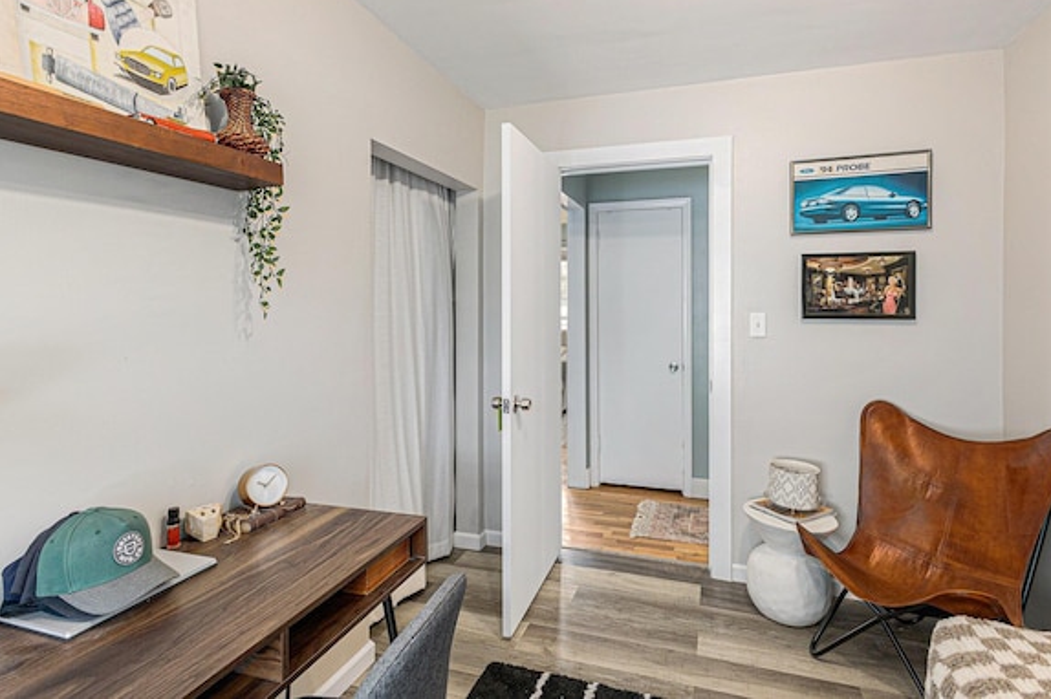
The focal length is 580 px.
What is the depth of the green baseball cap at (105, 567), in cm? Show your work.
Edges: (35, 574), (176, 574)
Physical span ~ 25.0 cm
Apparent span = 176 - 35 = 141 px
Depth = focal length * physical span / apparent span = 580 * 25.0 / 141 = 102.8 cm
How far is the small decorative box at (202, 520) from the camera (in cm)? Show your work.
Edges: (183, 523), (221, 523)
Physical span ~ 9.1 cm
Apparent span = 221 - 183 = 38 px
Depth = focal length * physical span / apparent span = 580 * 9.1 / 38 = 138.9 cm
